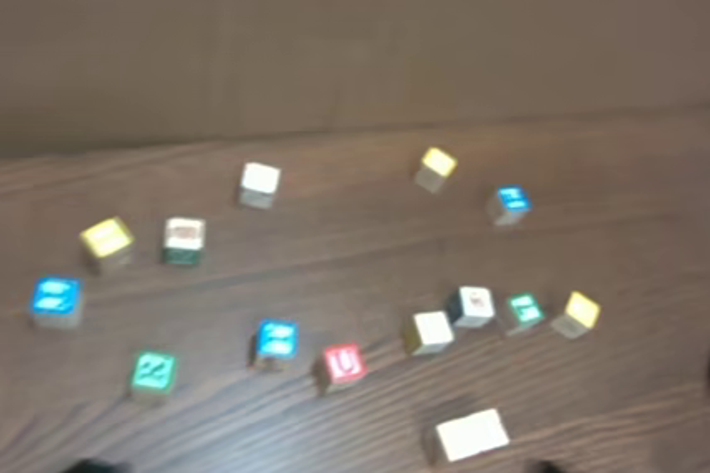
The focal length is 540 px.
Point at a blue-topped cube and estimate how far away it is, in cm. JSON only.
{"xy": [57, 294], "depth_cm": 42.4}
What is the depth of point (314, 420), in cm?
45.6
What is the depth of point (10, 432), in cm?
40.0
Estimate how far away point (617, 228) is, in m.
0.648
